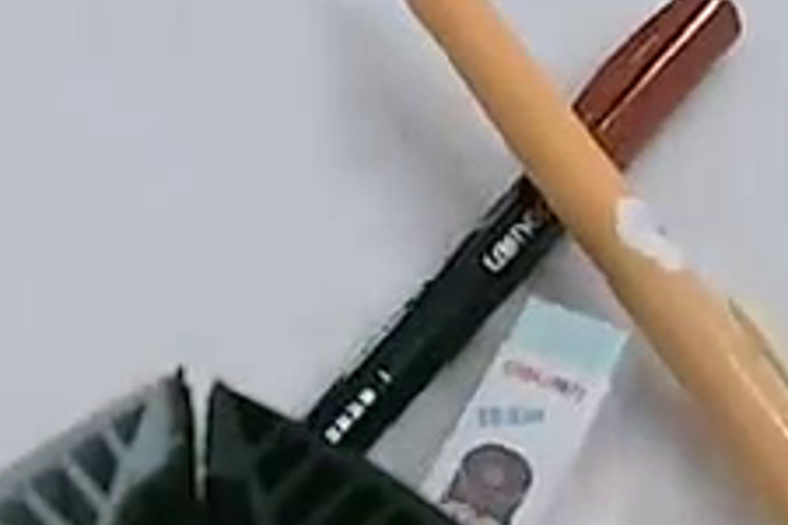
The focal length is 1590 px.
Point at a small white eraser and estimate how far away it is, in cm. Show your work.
Pixel: (509, 453)
Endpoints: (478, 391), (578, 449)
Span in the image = √((578 − 478)² + (449 − 391)²) = 116 px
Actual span ≈ 1.3 cm
Depth = focal length × actual span / span in the image = 1590 × 1.3 / 116 = 17.8 cm
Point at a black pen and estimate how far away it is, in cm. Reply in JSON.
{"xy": [649, 75], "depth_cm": 21.1}
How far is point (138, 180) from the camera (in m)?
0.233
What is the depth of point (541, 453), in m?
0.182
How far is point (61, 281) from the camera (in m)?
0.225
